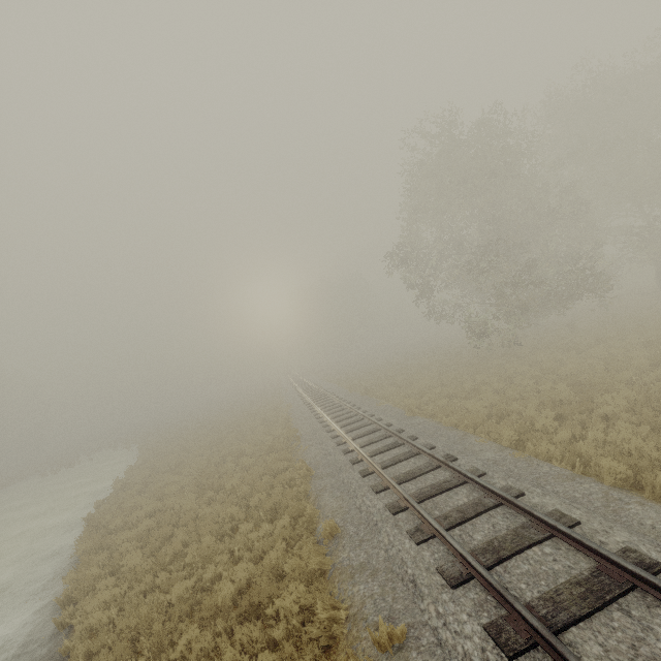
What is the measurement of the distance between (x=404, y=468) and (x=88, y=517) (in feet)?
52.8

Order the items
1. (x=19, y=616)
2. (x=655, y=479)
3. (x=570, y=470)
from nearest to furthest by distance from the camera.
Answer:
(x=655, y=479) → (x=570, y=470) → (x=19, y=616)

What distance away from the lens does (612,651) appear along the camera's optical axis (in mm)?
3637

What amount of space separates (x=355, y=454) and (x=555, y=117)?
29.4 metres

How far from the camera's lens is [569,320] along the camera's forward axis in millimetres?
27438

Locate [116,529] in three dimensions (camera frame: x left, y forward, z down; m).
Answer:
(8.51, 13.12, 7.90)

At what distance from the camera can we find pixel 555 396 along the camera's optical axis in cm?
1184

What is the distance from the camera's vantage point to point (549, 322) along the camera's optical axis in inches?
1176

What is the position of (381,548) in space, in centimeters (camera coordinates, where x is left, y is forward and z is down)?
(-104, 671, 443)

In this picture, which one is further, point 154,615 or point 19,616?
point 19,616

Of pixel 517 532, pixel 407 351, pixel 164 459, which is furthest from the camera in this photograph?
pixel 407 351

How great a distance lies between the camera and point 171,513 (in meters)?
12.3

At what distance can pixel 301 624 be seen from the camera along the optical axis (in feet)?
19.5

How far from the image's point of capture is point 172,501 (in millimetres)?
14086

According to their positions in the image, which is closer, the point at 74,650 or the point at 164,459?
the point at 74,650

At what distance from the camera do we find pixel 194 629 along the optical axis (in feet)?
20.3

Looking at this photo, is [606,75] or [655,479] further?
[606,75]

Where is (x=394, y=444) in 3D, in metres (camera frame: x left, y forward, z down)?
(-2.22, 11.56, 3.99)

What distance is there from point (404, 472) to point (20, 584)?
14.6 meters
